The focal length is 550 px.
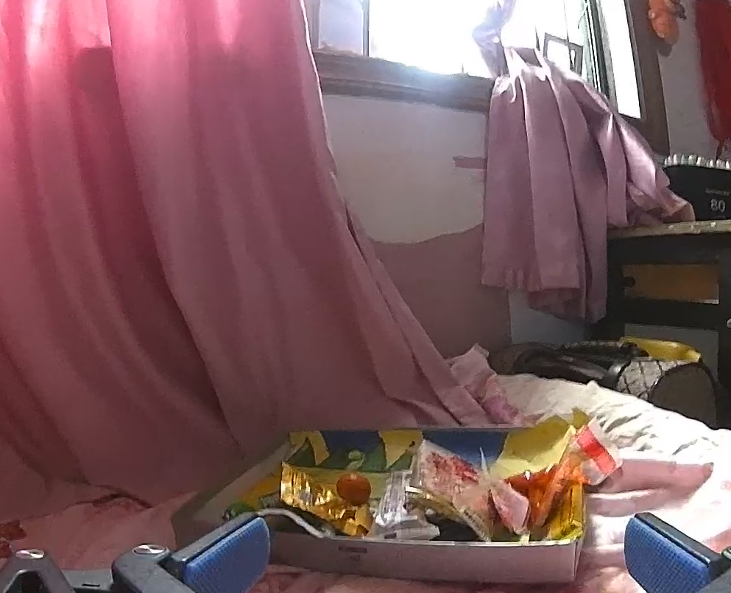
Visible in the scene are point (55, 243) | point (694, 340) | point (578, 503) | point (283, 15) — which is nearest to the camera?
point (578, 503)

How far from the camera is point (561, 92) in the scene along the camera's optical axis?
37.71 inches

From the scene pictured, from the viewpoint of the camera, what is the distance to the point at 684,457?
44.2 cm

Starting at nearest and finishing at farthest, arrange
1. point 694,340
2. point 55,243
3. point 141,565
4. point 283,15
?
point 141,565 → point 55,243 → point 283,15 → point 694,340

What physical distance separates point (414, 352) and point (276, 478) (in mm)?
258

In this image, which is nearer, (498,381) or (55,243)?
(55,243)

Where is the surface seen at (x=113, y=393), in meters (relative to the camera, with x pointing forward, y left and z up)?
(0.647, 0.326, -0.111)

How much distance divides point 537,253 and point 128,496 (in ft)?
2.416

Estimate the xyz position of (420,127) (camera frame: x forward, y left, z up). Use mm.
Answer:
(938, -89, 299)

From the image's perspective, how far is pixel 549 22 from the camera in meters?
1.140

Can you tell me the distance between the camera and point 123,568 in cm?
7.6

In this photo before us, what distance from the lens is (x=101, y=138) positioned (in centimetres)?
67.8

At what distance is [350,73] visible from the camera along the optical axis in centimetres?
88.6

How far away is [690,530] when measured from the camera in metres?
0.371

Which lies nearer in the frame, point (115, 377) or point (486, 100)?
point (115, 377)

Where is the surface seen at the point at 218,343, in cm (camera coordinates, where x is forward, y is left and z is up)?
(70.4, 19.4, -5.6)

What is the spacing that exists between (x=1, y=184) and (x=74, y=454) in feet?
1.121

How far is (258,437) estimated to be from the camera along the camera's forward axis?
733 millimetres

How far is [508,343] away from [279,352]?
45.6 centimetres

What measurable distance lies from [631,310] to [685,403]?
0.365 metres

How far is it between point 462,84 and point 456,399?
60.1cm

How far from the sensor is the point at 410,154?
93.0cm

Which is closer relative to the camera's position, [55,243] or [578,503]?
[578,503]
